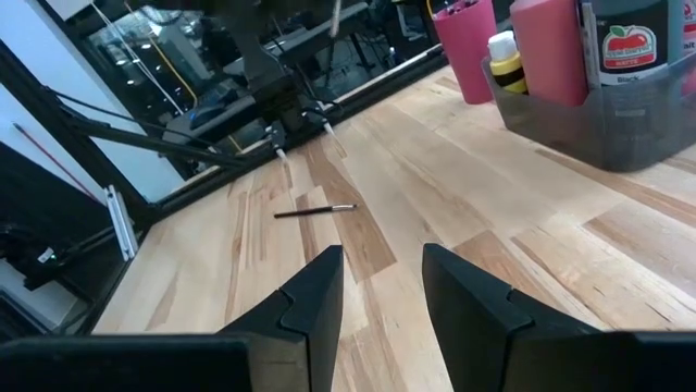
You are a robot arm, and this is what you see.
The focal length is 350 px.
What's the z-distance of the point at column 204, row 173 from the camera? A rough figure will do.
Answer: approx. 80 centimetres
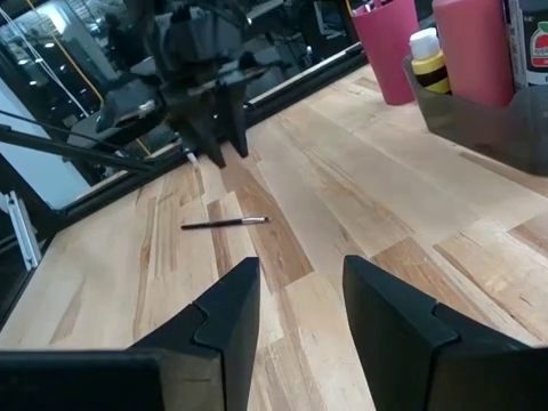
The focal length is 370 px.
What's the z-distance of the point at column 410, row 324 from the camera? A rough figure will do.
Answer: approx. 7 centimetres
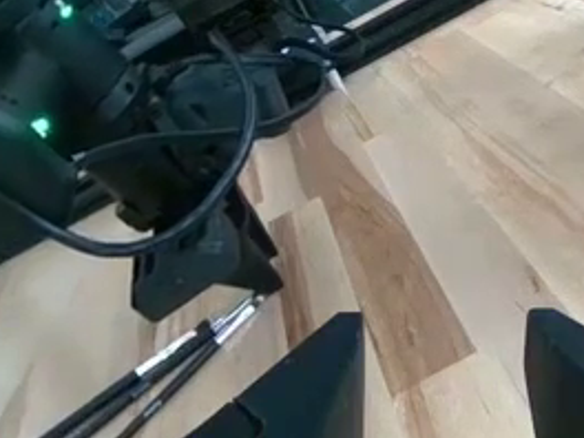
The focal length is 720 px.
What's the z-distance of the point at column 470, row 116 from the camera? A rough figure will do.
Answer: approx. 51 centimetres
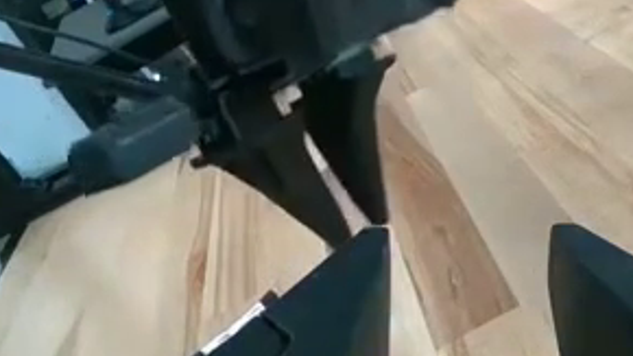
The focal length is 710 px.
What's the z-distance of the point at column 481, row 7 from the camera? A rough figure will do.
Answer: approx. 65 centimetres
